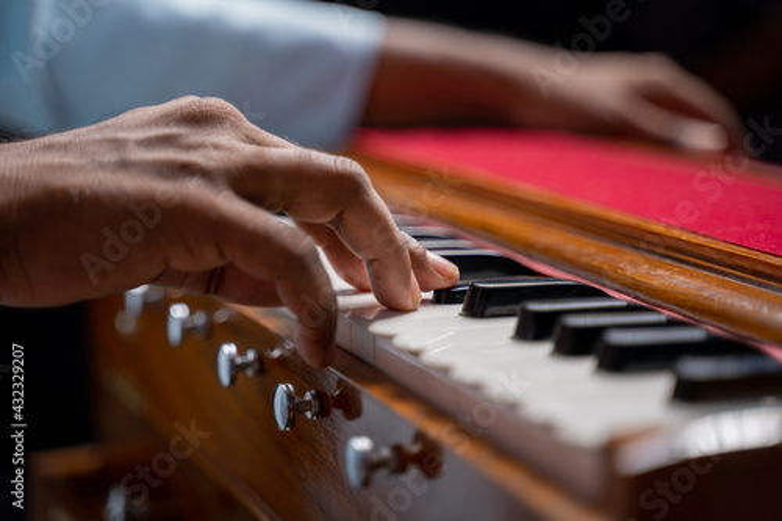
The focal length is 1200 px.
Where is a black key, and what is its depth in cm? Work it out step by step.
Location: (657, 346)
Opposite edges: (596, 351), (745, 346)
Size in the image = √((745 - 596)² + (351 - 346)²) = 149 px
True size ≈ 6.0 cm
Depth = focal length × true size / size in the image = 1200 × 6.0 / 149 = 48.3 cm
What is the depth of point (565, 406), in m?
0.46
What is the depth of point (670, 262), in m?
0.62
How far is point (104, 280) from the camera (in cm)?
55.8
